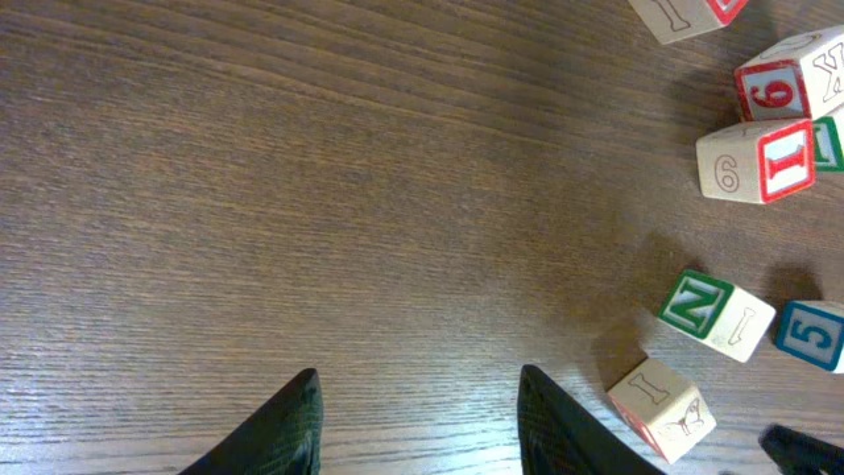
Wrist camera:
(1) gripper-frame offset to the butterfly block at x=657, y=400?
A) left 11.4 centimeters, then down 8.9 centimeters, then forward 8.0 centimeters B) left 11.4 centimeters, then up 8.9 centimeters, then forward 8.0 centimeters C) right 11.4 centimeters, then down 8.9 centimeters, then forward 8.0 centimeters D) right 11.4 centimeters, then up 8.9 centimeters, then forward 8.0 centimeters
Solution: C
